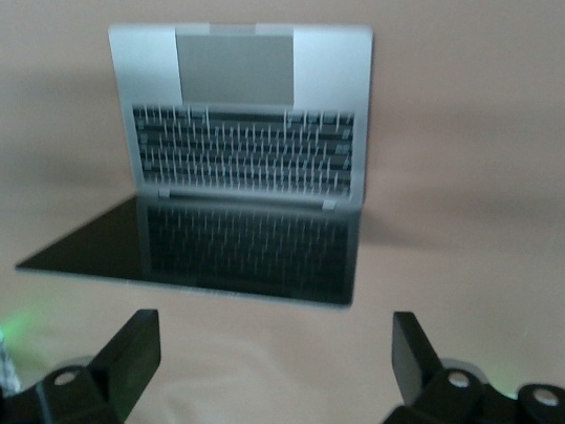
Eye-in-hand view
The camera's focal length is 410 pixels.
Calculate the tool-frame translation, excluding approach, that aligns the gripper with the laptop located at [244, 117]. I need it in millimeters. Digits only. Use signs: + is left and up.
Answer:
(+59, +89)
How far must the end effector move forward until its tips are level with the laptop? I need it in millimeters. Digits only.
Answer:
328
